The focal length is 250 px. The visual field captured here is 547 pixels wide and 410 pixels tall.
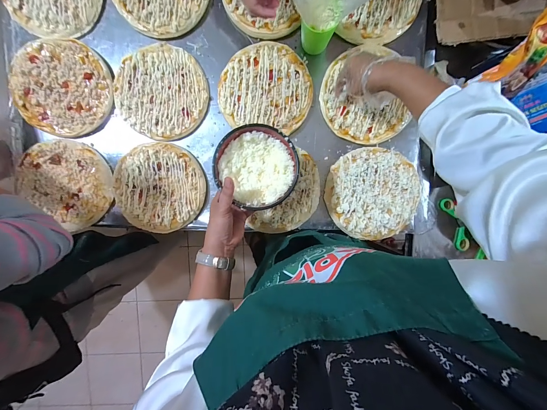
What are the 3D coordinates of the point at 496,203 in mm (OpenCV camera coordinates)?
(234, -1, 261)

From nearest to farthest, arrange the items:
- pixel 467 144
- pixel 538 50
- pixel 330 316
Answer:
pixel 330 316 → pixel 467 144 → pixel 538 50

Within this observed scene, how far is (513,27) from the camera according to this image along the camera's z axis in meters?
0.547

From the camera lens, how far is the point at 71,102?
551 millimetres

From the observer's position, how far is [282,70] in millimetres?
547

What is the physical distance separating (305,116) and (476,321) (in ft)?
1.584

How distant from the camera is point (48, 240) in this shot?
1.231 ft

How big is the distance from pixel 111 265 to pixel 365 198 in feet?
2.213

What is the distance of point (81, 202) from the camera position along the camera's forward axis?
563mm

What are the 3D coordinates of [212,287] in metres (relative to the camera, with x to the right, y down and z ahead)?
(-0.099, 0.133, 0.401)

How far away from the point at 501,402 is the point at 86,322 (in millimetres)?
720

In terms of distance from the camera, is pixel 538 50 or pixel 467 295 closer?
pixel 467 295

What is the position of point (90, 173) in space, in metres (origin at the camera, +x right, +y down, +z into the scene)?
(-0.413, -0.071, 0.564)

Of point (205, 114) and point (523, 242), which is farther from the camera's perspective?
point (205, 114)

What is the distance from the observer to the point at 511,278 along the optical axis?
0.183m

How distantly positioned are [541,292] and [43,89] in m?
0.832

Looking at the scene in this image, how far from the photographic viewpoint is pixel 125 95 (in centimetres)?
55.6

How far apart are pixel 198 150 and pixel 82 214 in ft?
0.976

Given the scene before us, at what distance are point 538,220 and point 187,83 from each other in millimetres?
609

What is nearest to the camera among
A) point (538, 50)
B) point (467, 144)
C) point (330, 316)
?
point (330, 316)

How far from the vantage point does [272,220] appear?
0.558m

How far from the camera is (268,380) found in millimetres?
157

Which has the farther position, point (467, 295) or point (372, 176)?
point (372, 176)
